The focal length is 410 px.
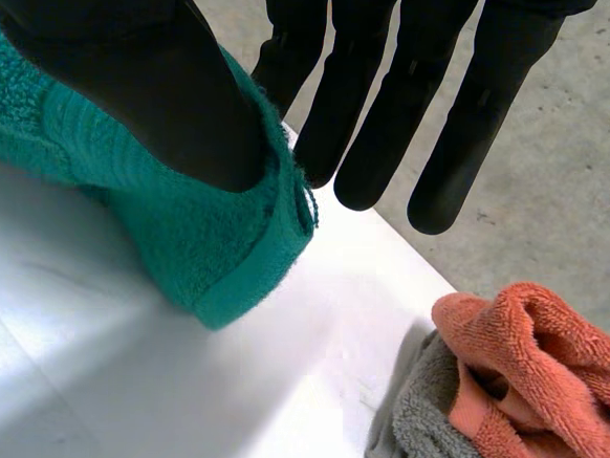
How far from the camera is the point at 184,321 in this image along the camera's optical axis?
0.241 m

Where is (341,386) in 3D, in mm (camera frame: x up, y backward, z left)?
(-110, -289, -25)

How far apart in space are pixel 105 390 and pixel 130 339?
0.099ft

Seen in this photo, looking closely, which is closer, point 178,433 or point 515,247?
point 178,433

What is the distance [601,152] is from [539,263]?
0.168 m

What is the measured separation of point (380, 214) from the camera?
66.2 cm

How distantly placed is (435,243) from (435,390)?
403mm

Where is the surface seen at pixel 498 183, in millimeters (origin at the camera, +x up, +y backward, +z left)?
(65, -586, -276)

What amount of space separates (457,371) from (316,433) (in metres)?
0.108

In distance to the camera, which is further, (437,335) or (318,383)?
(437,335)

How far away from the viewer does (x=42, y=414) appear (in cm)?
16.3

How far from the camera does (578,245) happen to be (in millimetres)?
563

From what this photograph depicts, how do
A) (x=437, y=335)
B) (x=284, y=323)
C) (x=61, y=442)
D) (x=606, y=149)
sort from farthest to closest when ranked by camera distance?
(x=606, y=149) > (x=437, y=335) > (x=284, y=323) > (x=61, y=442)

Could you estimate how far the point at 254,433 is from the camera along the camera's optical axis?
21.8cm

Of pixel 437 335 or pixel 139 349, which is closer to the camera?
pixel 139 349

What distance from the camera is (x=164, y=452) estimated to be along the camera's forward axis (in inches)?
7.19

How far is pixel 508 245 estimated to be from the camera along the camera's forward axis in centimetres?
59.8

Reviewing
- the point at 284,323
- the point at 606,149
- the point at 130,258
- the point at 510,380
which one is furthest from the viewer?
the point at 606,149

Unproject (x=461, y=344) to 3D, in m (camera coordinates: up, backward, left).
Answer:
(-0.068, -0.245, -0.093)

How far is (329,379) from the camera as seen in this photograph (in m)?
0.286

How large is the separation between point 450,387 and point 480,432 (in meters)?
0.047

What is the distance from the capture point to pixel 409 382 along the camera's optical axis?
0.276m

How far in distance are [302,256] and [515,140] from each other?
37.5 cm
